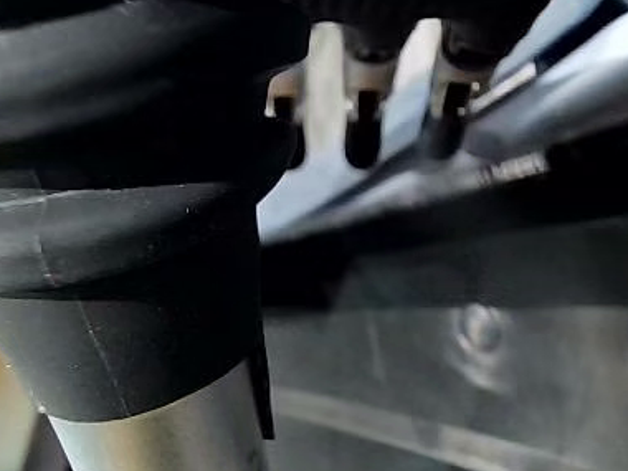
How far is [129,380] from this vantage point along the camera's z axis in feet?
0.25

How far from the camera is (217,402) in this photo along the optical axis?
89 millimetres

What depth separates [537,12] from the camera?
0.312ft

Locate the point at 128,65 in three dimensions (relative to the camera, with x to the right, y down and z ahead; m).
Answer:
(-0.019, -0.018, 0.051)

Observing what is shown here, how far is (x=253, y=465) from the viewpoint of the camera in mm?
98

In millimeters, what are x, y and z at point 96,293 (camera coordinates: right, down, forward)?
(-29, 8, 66)

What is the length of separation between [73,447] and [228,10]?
7.4cm

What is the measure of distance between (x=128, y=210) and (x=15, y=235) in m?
0.01

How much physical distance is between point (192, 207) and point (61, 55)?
0.076ft

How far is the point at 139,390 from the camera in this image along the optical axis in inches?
3.04

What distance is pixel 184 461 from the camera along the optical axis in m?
0.09

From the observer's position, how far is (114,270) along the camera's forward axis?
0.204 feet

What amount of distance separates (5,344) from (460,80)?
0.12m

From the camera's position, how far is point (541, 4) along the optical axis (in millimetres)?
93

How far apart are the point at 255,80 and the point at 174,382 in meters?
0.05

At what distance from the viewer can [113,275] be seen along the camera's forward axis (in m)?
0.06

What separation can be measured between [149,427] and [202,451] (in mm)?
12

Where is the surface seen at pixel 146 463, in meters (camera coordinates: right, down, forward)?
(-0.029, 0.039, 0.085)
